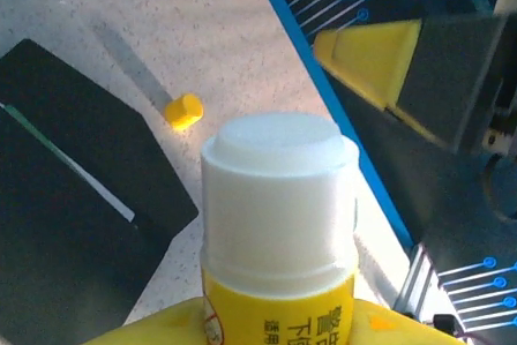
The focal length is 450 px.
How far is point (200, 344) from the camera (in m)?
0.073
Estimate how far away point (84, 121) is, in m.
0.331
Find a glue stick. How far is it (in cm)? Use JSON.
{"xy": [279, 257], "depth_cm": 6.0}
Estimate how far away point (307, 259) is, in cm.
6.1
